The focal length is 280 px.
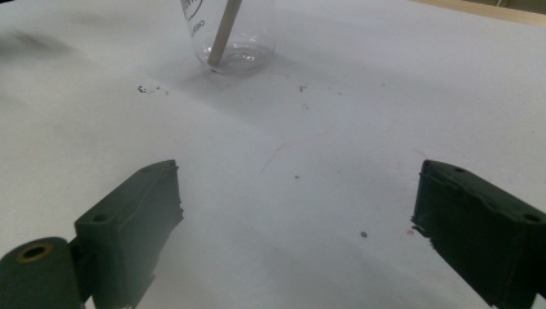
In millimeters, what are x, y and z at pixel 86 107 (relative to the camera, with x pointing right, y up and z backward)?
(-145, 36, -217)

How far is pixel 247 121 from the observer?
0.650 feet

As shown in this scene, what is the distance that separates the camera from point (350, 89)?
22.1 centimetres

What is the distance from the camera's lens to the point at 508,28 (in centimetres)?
28.3

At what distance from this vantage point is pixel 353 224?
0.139 m

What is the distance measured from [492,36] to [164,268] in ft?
1.135

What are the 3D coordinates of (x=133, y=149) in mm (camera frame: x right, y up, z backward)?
(-91, 3, -182)

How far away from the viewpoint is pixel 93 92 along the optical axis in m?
0.232

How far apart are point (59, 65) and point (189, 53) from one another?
0.408 ft

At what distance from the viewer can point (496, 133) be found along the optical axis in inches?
7.12

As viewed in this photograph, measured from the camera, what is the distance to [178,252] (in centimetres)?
13.2

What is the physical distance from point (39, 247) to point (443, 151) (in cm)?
19.2

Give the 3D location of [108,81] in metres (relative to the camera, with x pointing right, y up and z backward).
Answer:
(-0.143, 0.063, -0.243)

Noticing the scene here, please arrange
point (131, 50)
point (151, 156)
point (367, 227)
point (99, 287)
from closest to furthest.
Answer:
point (99, 287) < point (367, 227) < point (151, 156) < point (131, 50)

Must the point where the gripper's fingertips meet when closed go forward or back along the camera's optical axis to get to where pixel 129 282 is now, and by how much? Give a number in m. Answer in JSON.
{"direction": "back", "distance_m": 0.048}

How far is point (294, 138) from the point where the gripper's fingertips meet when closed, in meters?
0.074

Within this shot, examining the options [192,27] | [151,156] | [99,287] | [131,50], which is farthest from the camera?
[131,50]

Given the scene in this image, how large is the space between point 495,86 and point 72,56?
0.384 metres

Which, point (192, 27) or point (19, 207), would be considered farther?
point (192, 27)

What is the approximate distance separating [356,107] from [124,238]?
0.179 metres

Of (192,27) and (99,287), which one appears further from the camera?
(192,27)

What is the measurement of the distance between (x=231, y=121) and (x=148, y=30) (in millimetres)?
202

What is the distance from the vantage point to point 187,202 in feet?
0.498

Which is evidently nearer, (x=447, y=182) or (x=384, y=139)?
(x=447, y=182)

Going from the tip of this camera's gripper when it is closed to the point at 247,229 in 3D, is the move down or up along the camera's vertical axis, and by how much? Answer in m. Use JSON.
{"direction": "down", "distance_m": 0.031}

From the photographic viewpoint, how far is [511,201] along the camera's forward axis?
6.7 centimetres

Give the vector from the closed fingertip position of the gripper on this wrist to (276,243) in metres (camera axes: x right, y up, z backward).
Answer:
(-0.007, -0.036, -0.021)
